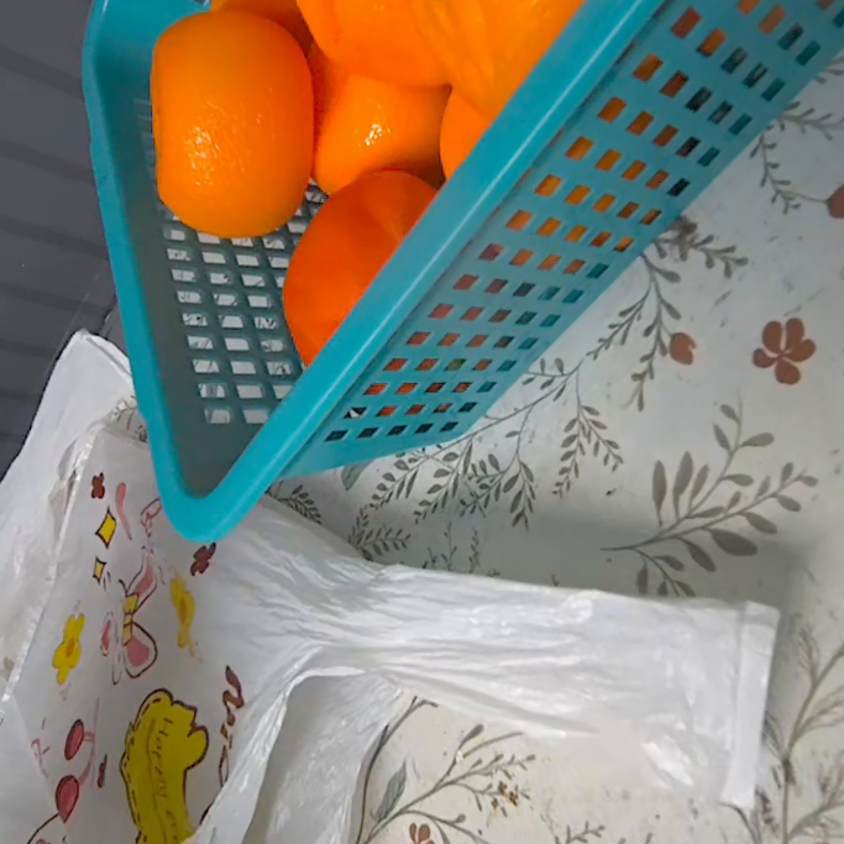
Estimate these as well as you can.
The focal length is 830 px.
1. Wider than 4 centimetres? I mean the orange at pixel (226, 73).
yes
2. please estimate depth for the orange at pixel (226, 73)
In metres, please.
The orange at pixel (226, 73) is at a depth of 0.281 metres.
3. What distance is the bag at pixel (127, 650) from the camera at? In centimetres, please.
The bag at pixel (127, 650) has a depth from the camera of 46.4 centimetres.
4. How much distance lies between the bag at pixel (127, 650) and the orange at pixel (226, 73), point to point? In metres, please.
The distance of the bag at pixel (127, 650) from the orange at pixel (226, 73) is about 0.302 metres.
